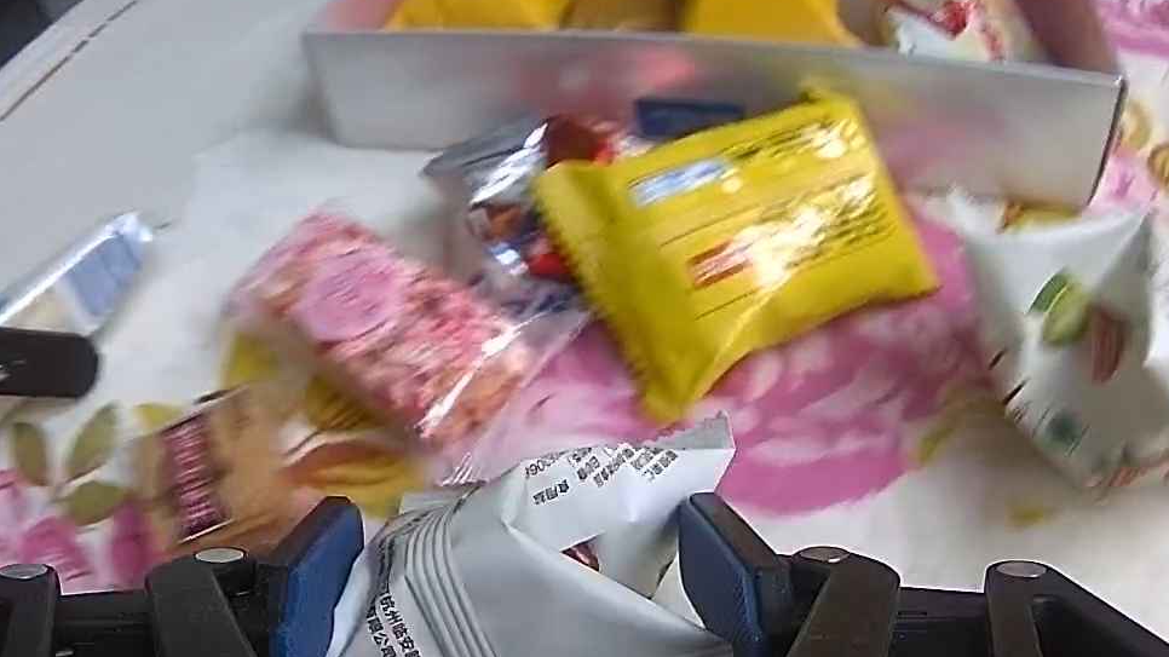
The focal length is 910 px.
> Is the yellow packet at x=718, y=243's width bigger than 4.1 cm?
yes
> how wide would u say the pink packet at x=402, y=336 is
3.6 cm
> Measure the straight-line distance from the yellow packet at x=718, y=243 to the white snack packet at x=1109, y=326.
8.8 cm
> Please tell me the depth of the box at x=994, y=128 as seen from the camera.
22.2 cm
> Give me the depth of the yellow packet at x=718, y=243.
20.0 cm
